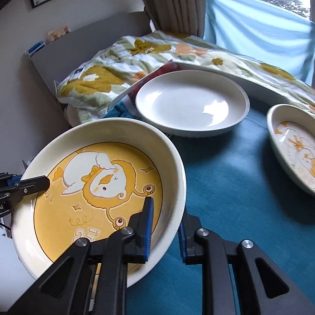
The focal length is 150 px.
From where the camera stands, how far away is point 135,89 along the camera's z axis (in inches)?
9.68

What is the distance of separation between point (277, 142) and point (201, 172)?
106mm

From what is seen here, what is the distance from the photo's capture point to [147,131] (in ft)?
0.50

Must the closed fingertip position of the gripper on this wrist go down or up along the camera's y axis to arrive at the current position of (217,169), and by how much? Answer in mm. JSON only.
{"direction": "up", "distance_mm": 30}

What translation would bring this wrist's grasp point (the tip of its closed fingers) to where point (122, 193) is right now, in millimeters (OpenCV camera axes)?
(-40, -8, 12)

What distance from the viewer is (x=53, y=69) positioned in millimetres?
600

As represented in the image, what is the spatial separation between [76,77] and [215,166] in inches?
30.56

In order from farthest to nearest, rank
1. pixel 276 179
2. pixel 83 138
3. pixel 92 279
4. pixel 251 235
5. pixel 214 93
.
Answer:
pixel 214 93
pixel 83 138
pixel 276 179
pixel 251 235
pixel 92 279

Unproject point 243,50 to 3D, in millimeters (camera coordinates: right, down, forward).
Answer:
(734, -952, 881)

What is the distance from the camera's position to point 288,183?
5.26 inches

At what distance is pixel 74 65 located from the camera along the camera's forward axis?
2.294 ft

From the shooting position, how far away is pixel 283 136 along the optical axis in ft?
0.54

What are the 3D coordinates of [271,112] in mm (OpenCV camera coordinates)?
(166, -69, 163)

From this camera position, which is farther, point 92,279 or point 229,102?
point 229,102

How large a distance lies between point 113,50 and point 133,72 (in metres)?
0.30

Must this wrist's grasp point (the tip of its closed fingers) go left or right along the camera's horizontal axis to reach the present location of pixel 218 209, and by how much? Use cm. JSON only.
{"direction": "right", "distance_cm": 5.8}

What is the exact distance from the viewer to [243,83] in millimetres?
223

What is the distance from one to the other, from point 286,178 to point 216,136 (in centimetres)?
11.6

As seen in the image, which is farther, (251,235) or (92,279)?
(251,235)

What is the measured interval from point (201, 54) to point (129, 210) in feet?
3.21

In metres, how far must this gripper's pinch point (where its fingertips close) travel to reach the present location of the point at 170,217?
0.04

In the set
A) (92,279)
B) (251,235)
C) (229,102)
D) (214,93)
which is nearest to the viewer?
(92,279)

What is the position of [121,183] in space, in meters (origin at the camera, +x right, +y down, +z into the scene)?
(-0.036, 0.027, 0.146)

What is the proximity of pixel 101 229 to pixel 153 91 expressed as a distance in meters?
0.23

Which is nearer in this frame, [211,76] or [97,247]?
[97,247]

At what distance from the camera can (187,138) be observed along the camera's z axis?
0.645 feet

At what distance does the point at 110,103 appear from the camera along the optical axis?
220 mm
